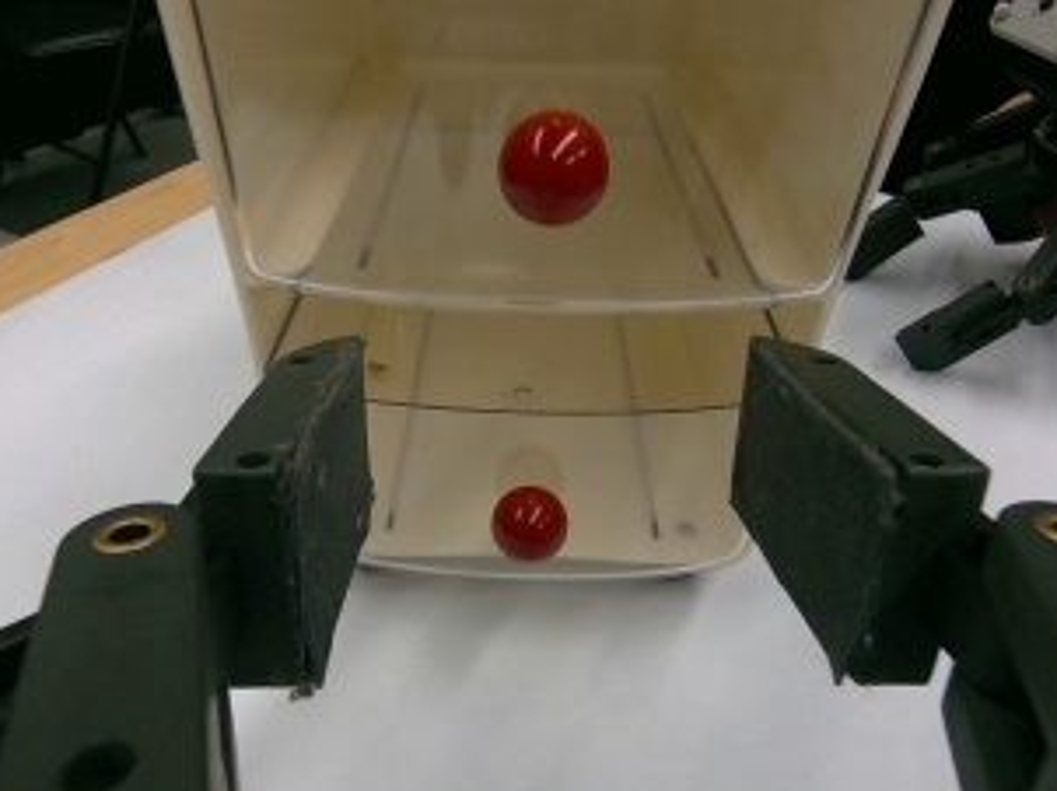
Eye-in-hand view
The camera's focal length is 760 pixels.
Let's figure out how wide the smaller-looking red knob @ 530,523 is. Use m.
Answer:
Roughly 0.016m.
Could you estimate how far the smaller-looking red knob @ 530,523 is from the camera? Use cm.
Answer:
Its depth is about 16.8cm.
